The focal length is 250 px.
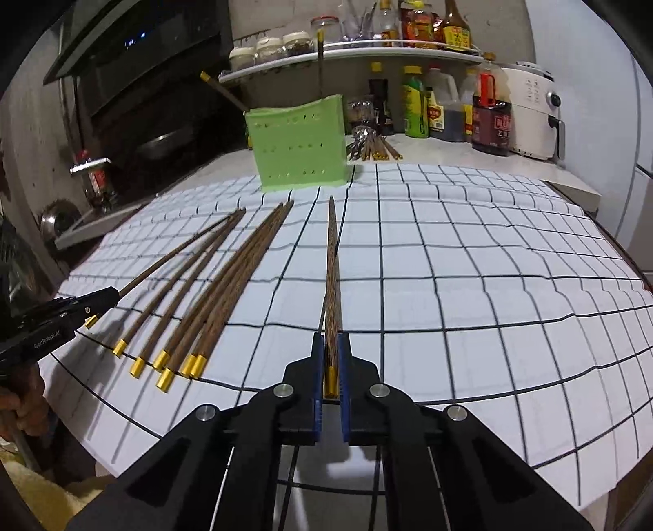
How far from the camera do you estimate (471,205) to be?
0.269 metres

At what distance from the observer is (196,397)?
126 mm

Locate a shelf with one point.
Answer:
(351, 52)

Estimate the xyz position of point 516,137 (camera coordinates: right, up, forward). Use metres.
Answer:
(0.532, 0.404, 0.481)

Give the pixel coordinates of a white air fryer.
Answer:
(535, 114)

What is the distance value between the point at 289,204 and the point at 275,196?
0.035m

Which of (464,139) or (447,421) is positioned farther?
(464,139)

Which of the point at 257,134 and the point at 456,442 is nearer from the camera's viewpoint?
the point at 456,442

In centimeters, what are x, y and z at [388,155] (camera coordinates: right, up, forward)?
(12.4, 26.0, 47.3)

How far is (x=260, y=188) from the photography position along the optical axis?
38.2 centimetres

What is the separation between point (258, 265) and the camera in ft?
0.723

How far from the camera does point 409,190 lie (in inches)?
11.64

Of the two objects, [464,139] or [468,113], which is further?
[464,139]

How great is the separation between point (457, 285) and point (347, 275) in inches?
3.34

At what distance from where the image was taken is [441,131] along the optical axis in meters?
0.600

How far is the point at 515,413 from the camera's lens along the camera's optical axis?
0.305ft

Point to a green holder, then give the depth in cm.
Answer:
[300,143], 31.7 cm

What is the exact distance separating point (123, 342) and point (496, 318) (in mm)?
291

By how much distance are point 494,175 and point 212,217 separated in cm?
48.8

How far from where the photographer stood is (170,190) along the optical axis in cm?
56.2
